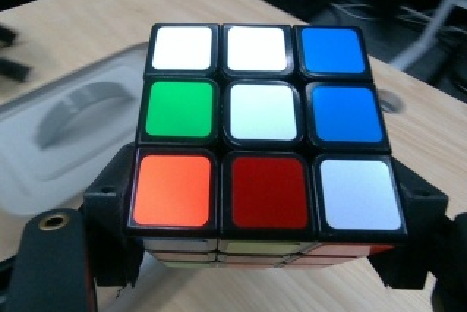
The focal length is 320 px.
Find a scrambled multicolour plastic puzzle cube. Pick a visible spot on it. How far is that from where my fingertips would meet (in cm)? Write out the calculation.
Where the fingertips would meet: pixel (241, 164), depth ~ 11.2 cm
Scrambled multicolour plastic puzzle cube: pixel (265, 188), depth ~ 7.0 cm
Ahead = object depth - fingertip depth = 7.0 - 11.2 = -4.2 cm
Right of the fingertips ~ 0.2 cm
Down from the fingertips ~ 0.3 cm
Straight-line distance = sqrt(ahead**2 + right**2 + down**2) = sqrt((-4.2)**2 + 0.2**2 + 0.3**2) = 4.2 cm
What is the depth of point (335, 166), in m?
0.073
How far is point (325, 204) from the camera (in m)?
0.069
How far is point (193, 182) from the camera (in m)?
0.071
